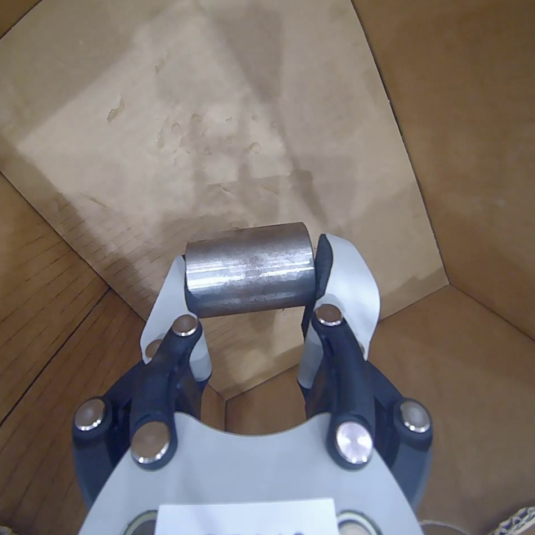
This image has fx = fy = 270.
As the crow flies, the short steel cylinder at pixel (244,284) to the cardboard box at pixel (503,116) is 4.6 inches.
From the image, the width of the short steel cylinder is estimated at 1.3 inches.
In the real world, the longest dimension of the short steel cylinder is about 1.9 inches.
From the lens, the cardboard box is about 3.7 inches away.
